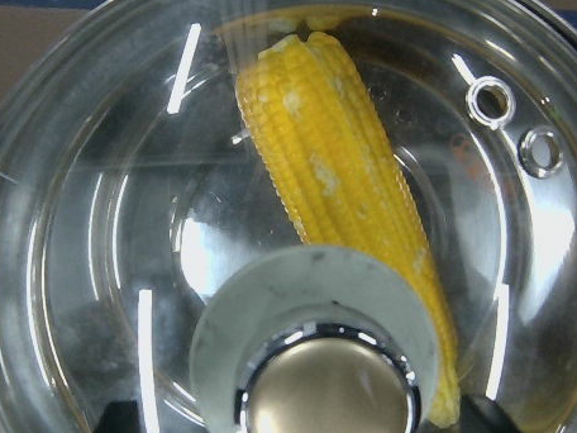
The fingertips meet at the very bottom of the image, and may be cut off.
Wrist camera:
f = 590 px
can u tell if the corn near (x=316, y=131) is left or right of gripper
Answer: Relative to my fingers, the corn near (x=316, y=131) is on my right.
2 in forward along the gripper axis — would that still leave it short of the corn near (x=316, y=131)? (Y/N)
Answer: Y
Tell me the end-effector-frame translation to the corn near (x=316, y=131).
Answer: The hand-frame displacement from the fingertips to the corn near (x=316, y=131) is 0.5 in to the right, 3.1 in up and 2.9 in forward.
